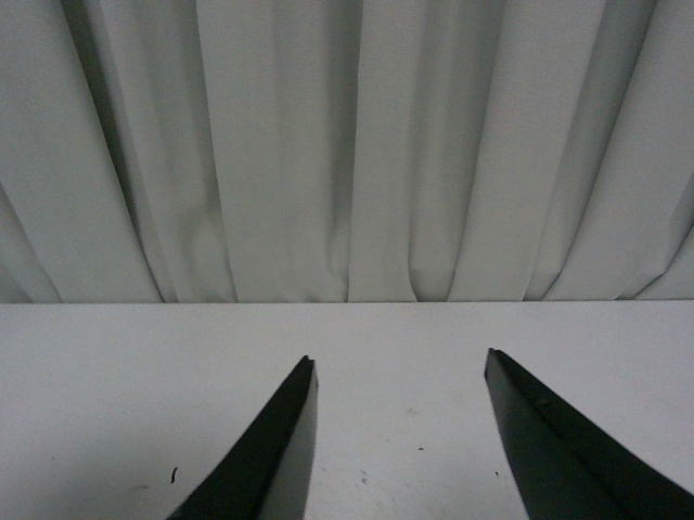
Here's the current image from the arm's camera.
| depth at point (359, 408) | 0.395 m. |
| depth reading for point (349, 462) | 0.349 m. |
| point (113, 185) → point (349, 462) length | 0.342 m. |
| relative depth point (113, 185) wrt point (46, 64) | 0.068 m. |
| straight-line distance point (359, 408) to point (434, 36) | 0.331 m. |
| sensor-to-point (612, 381) distance | 0.423 m. |
| point (127, 75) z-depth | 0.358 m. |
